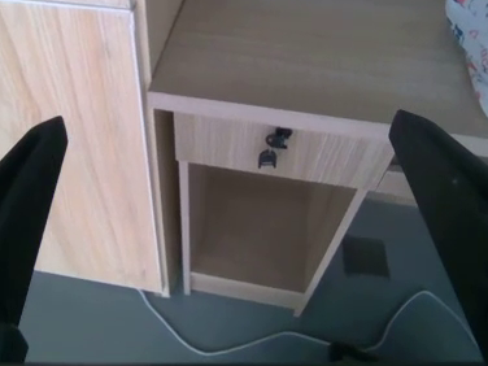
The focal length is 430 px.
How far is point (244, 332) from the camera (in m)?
1.007
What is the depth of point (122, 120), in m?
0.563
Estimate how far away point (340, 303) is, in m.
1.048
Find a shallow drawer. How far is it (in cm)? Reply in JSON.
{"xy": [330, 158], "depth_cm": 56.8}
